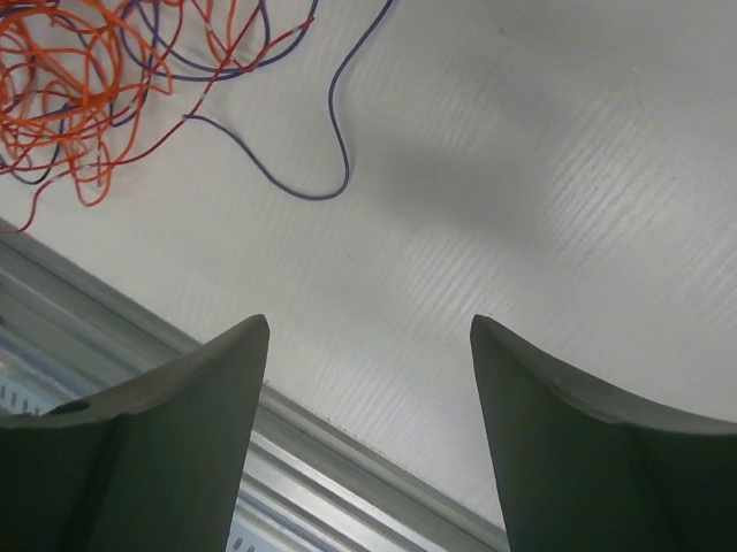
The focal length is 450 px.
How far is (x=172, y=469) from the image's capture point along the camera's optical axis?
0.081m

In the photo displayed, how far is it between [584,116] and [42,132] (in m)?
0.280

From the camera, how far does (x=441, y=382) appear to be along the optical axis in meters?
0.243

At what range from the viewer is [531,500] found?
9.4 centimetres

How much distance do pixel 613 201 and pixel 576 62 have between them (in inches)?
2.35

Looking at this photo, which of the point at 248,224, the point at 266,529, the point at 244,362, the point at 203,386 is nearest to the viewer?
the point at 203,386

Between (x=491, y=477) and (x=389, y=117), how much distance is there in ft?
0.681

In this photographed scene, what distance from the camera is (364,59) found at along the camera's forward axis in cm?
19.8

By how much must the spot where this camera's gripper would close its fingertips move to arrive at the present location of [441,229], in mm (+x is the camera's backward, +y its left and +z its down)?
(-65, -36, -39)

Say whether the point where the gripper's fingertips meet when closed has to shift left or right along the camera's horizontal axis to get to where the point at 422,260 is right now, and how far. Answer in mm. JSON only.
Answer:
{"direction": "right", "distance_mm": 27}

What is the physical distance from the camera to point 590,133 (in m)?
0.186

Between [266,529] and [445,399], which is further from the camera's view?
[266,529]

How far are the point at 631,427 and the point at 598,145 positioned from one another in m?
0.157

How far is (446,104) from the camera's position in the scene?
7.70 inches

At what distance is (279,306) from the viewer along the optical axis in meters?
0.253

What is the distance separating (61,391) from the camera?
1.074ft

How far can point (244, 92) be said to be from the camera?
21.6 centimetres

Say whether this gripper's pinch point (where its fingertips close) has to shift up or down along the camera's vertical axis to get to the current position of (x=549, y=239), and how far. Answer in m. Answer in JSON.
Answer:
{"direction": "up", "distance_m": 0.033}

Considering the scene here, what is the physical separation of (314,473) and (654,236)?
239 millimetres

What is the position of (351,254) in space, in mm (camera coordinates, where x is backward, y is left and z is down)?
(-231, 9, -10)

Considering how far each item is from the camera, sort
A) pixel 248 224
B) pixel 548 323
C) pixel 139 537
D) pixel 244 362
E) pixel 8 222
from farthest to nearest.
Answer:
1. pixel 8 222
2. pixel 248 224
3. pixel 548 323
4. pixel 244 362
5. pixel 139 537

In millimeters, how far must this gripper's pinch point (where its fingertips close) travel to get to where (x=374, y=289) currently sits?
85

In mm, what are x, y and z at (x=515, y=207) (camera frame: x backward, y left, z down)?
(-202, -66, -30)

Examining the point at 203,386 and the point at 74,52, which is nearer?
the point at 203,386

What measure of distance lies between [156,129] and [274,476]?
0.753 feet

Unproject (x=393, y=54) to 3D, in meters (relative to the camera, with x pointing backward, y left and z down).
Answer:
(-0.195, -0.010, -0.096)

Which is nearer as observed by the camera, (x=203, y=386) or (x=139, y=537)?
(x=139, y=537)
